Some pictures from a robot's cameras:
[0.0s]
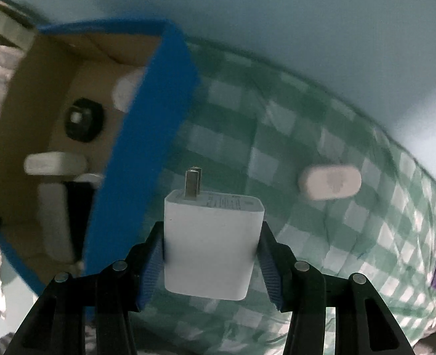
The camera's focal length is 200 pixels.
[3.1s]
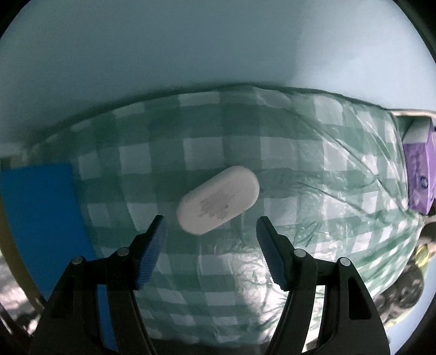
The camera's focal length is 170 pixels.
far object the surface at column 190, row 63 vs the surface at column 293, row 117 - the surface at column 293, row 117
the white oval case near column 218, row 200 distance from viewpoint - 12.9 cm
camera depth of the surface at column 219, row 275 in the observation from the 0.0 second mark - 10.5 cm
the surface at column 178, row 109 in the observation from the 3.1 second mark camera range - 14.5 cm
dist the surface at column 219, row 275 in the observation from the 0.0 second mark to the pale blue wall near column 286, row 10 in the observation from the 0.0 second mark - 20.5 cm
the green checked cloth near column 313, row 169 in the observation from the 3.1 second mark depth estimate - 14.6 cm
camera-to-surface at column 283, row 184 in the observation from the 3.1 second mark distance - 15.0 cm
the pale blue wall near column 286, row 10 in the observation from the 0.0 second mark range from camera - 12.4 cm
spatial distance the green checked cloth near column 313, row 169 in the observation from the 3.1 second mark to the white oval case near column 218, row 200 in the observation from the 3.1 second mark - 10.0 cm
